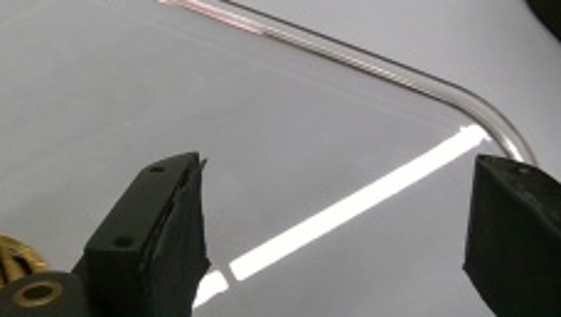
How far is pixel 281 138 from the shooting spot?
0.18 meters

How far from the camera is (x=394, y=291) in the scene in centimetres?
15.5

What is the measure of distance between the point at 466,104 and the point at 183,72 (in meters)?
0.10

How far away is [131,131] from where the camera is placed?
0.18 metres

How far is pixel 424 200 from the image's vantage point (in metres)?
0.17

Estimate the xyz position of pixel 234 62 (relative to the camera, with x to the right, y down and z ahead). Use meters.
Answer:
(-0.016, -0.034, 0.190)

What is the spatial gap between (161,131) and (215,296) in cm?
5.8

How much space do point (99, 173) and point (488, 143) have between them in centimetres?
12.7

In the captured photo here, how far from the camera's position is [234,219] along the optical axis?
16.3 centimetres

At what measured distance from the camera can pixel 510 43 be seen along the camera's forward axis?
19.8 cm

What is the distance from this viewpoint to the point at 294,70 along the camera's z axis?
7.45 inches

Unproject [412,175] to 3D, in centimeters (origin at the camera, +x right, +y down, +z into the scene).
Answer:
(4.3, 0.6, 17.2)

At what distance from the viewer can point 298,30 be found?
197 mm

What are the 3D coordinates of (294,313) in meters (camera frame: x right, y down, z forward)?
(0.004, 0.044, 0.151)

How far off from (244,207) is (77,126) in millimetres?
62

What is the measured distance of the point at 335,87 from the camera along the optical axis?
0.612 feet

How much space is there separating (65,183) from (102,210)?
0.02 meters

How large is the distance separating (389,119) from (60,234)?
0.11m

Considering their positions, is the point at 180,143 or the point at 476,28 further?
the point at 476,28

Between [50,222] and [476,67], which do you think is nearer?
[50,222]
